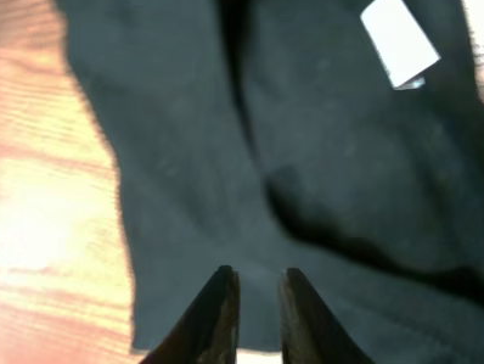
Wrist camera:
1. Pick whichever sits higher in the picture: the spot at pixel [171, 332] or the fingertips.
the fingertips
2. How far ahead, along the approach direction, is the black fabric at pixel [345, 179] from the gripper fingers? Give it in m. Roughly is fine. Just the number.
0.09
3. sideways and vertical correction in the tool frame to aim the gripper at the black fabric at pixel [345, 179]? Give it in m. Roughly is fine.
right 0.04; down 0.02
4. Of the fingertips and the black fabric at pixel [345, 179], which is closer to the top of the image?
the black fabric at pixel [345, 179]
